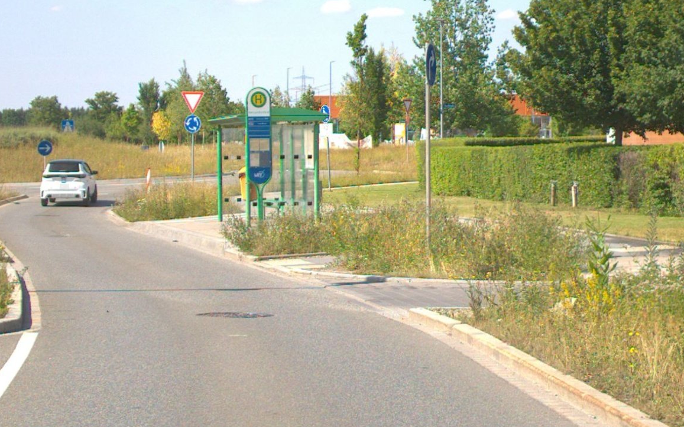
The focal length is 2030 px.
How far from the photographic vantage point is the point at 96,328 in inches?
727

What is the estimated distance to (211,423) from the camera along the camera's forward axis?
468 inches

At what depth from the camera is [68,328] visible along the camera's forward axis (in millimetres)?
18380

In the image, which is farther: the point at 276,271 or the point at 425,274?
the point at 276,271

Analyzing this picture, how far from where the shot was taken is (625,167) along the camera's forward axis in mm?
43666

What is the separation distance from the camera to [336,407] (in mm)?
12690

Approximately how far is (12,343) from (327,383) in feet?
12.9

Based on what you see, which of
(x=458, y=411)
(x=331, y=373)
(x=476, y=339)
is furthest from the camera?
(x=476, y=339)

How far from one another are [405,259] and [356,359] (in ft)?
37.9

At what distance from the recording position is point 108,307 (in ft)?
69.5

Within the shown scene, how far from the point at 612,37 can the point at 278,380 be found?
100 feet

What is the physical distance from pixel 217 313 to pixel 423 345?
4026mm

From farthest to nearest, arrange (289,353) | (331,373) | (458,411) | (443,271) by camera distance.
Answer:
(443,271) → (289,353) → (331,373) → (458,411)

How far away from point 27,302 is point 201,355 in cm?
461

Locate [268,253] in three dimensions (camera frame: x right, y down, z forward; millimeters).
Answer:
(-1186, 634, 32874)

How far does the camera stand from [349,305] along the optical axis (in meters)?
21.8

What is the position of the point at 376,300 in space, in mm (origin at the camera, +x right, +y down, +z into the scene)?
(384, 975, 22837)

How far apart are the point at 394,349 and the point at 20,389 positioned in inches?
160

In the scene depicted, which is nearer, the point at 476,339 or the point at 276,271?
the point at 476,339

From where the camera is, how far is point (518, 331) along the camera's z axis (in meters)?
17.1

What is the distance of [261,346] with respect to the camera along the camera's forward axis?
661 inches

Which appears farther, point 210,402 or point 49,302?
point 49,302

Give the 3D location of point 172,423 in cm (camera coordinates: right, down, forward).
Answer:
(-99, 123, 1196)
